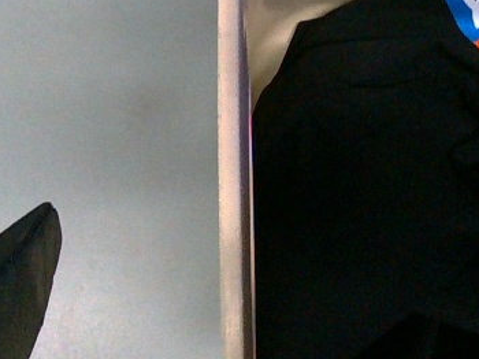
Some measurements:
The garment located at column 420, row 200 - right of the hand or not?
yes
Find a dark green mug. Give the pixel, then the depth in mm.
not in frame
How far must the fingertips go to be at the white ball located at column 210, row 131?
no white ball visible
